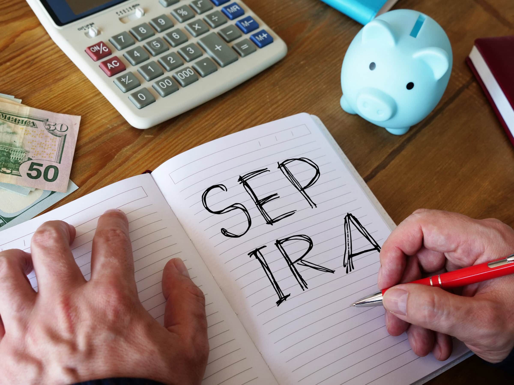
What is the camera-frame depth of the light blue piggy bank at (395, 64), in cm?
58.9
